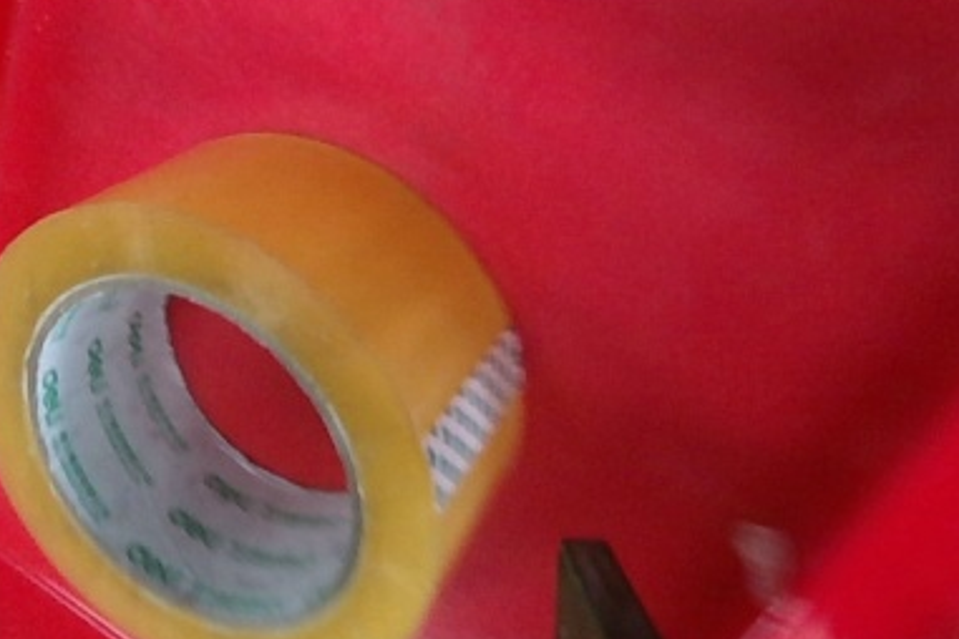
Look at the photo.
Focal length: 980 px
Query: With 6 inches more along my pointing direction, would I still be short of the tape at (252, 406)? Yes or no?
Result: No
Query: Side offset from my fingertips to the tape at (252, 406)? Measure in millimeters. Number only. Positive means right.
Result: -12
